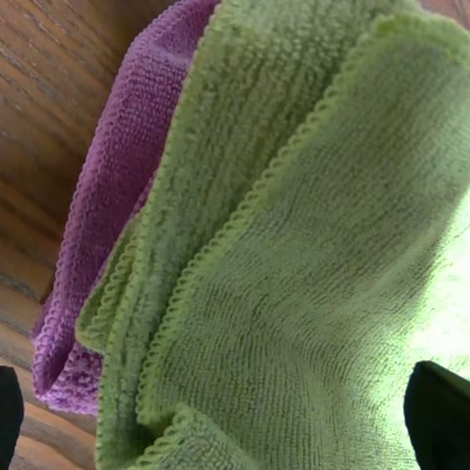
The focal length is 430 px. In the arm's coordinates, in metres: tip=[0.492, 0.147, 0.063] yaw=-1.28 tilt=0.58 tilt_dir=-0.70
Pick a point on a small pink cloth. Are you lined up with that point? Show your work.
Small pink cloth: pixel (133, 124)
Going straight down, the gripper lands at: (111, 303)
Gap right in the image: about -0.001 m
Gap up in the image: about 0.061 m
Image right, in the arm's axes = (cos(yaw), sin(yaw)) = (cos(-1.28), sin(-1.28)) = (0.287, -0.958)
Image up, in the arm's axes = (-sin(yaw), cos(yaw)) = (0.958, 0.287)
Move = gap right * image right + gap up * image up = -0.001 * (0.287, -0.958) + 0.061 * (0.958, 0.287) = (0.058, 0.018) m
Goal = tip + move = (0.492, 0.147) + (0.058, 0.018) = (0.550, 0.165) m
Distance to move = sqrt(0.058^2 + 0.018^2) = 0.061 m
Lined up (within 0.02 m)? 0.061 >= 0.02, so no
